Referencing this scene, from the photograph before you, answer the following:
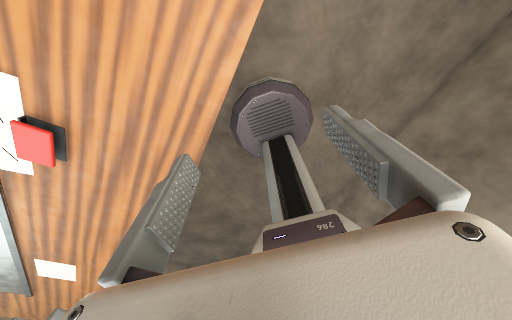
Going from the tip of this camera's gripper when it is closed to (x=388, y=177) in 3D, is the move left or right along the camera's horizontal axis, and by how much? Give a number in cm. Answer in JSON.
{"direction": "right", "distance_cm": 5.5}

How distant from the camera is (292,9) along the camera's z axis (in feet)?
3.50

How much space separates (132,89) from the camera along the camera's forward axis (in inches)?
18.51

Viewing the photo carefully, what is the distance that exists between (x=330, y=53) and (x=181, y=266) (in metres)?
2.84

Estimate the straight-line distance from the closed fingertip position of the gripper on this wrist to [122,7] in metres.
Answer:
0.47

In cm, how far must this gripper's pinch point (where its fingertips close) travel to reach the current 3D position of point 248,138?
108.6

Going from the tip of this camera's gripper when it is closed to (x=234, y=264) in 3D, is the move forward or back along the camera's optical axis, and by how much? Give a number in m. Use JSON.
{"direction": "back", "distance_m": 0.098}

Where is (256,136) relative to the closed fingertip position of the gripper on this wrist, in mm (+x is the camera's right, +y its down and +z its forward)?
(3, -140, 1070)

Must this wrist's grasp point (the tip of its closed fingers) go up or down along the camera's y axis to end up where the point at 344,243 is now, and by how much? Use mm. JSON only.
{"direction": "down", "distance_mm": 31}

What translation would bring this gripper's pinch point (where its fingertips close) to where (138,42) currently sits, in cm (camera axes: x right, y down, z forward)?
(-26.1, -24.8, 27.1)

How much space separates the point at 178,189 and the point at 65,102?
0.59 metres

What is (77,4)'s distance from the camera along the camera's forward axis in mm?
378

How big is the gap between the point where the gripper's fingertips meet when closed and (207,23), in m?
0.40

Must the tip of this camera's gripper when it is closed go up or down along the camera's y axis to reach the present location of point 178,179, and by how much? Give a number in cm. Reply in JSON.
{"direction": "down", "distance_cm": 2.5}

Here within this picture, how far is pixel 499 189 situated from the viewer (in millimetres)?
910

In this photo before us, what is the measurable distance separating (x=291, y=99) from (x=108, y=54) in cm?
86.9

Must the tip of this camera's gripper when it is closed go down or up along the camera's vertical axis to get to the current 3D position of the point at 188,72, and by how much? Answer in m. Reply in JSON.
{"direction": "up", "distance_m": 0.199}

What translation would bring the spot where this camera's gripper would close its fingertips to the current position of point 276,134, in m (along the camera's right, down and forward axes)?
(0.133, -0.152, 1.069)

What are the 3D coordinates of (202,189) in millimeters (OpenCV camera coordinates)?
(-505, 279, 1775)

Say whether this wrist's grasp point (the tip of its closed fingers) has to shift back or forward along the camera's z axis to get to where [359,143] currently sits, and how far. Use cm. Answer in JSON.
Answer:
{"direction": "back", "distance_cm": 5.7}
